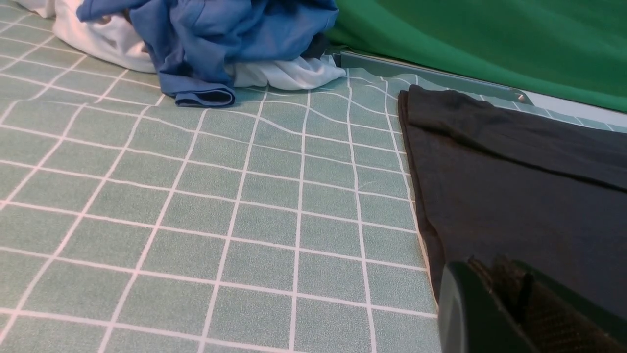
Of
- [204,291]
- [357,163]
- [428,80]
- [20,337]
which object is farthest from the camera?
[428,80]

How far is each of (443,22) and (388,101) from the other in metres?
0.18

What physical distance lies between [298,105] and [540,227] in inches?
10.26

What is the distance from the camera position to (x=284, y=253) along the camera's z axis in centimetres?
30.2

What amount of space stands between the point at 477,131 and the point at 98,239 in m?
0.42

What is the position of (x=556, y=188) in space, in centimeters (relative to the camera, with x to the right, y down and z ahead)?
(24.7, 0.7, 45.5)

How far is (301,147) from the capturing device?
41.2cm

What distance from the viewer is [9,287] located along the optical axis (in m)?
0.24

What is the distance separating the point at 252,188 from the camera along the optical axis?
1.148 feet

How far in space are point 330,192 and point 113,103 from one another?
214mm

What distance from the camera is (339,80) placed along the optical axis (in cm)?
54.6

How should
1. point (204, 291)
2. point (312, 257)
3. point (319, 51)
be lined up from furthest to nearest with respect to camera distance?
point (319, 51)
point (312, 257)
point (204, 291)

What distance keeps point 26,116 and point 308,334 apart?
28.7cm

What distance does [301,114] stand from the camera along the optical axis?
458 millimetres

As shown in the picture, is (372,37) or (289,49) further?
(372,37)

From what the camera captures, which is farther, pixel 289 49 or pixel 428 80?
pixel 428 80

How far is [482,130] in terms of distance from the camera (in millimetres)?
524

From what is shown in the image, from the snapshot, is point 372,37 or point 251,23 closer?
point 251,23

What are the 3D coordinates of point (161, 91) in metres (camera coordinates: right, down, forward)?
(-0.149, -0.088, 0.429)

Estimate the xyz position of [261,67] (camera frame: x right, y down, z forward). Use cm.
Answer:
(-5.7, -12.1, 46.8)

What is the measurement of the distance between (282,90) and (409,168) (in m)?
0.17

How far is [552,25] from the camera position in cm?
61.8

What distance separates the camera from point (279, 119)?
441 mm
